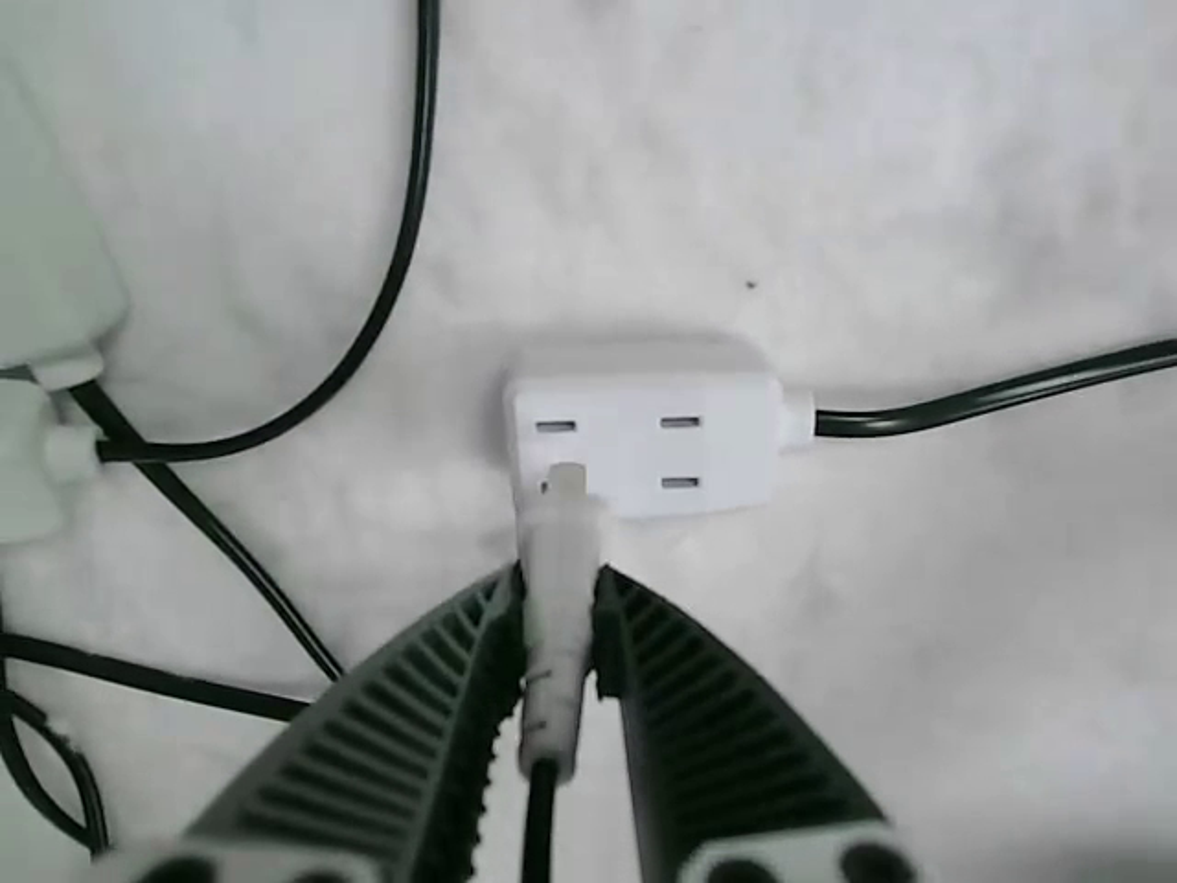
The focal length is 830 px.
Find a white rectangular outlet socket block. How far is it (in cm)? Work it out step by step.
Position in the image: (675, 427)
Endpoints: (508, 435), (811, 420)
Apparent size = √((811 - 508)² + (435 - 420)²) = 303 px
Real size ≈ 5.7 cm
Distance = focal length × real size / apparent size = 830 × 5.7 / 303 = 15.6 cm
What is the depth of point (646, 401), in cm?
14.9
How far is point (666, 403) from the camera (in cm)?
14.9
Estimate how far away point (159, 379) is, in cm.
15.9
